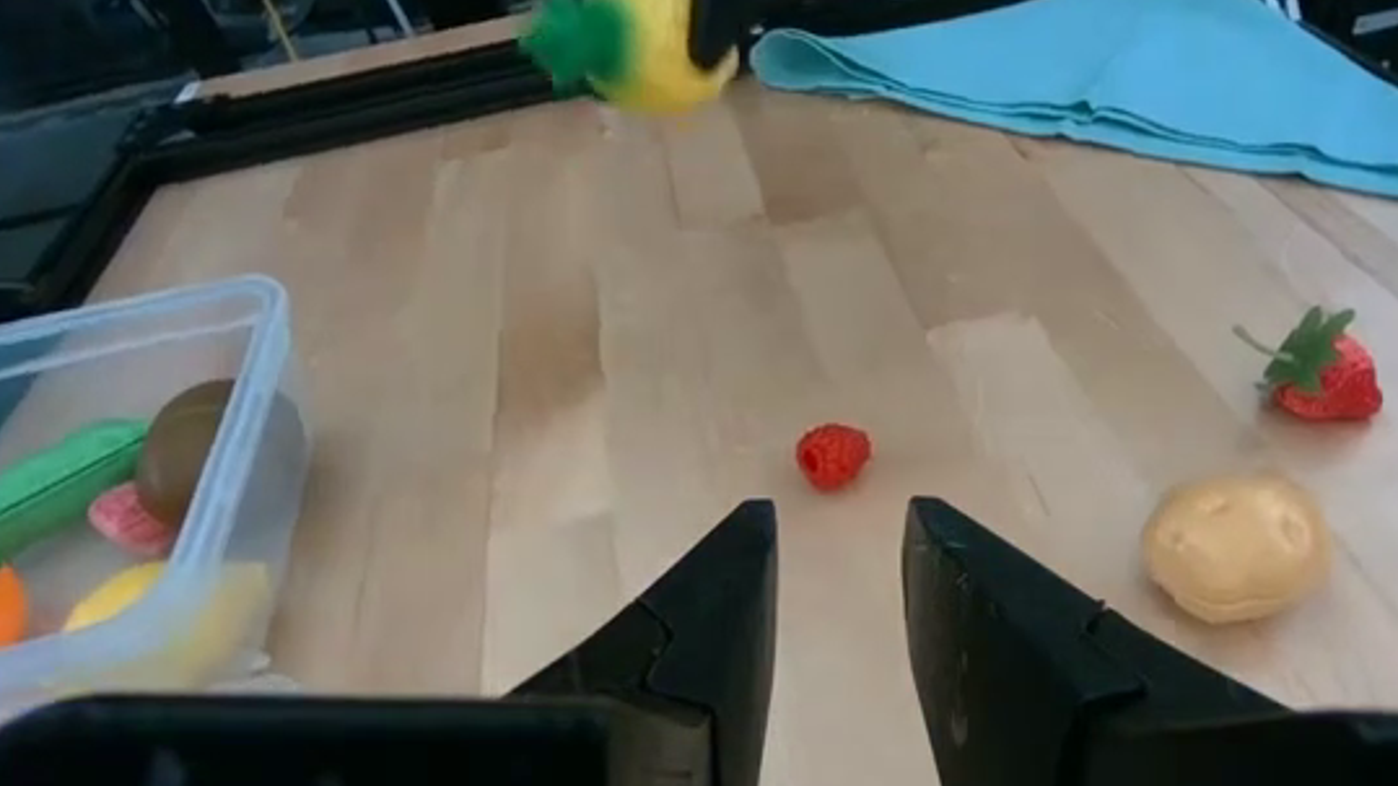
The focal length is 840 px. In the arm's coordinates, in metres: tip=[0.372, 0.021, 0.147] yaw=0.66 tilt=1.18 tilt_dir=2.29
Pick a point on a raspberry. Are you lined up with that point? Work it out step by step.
Raspberry: pixel (831, 450)
Going straight down, the gripper lands: below the image
Offset right in the image ≈ -0.007 m
Offset up in the image ≈ 0.138 m
Image right, in the arm's axes = (cos(yaw), sin(yaw)) = (cos(0.66), sin(0.66)) = (0.790, 0.613)
Image up, in the arm's axes = (-sin(yaw), cos(yaw)) = (-0.613, 0.790)
Move = offset right * image right + offset up * image up = -0.007 * (0.790, 0.613) + 0.138 * (-0.613, 0.790) = (-0.090, 0.105) m
Goal = tip + move = (0.372, 0.021) + (-0.090, 0.105) = (0.282, 0.126) m
Distance to move = sqrt((-0.090)^2 + 0.105^2) = 0.138 m
Lined up (within 0.02 m)? 0.138 >= 0.02, so no
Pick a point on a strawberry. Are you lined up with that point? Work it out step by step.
Strawberry: pixel (1321, 369)
Going straight down, the gripper lands: below the image
Offset right in the image ≈ 0.163 m
Offset up in the image ≈ 0.147 m
Image right, in the arm's axes = (cos(yaw), sin(yaw)) = (cos(0.66), sin(0.66)) = (0.790, 0.613)
Image up, in the arm's axes = (-sin(yaw), cos(yaw)) = (-0.613, 0.790)
Move = offset right * image right + offset up * image up = 0.163 * (0.790, 0.613) + 0.147 * (-0.613, 0.790) = (0.039, 0.216) m
Goal = tip + move = (0.372, 0.021) + (0.039, 0.216) = (0.411, 0.237) m
Distance to move = sqrt(0.039^2 + 0.216^2) = 0.219 m
Lined up (within 0.02 m)? 0.219 >= 0.02, so no
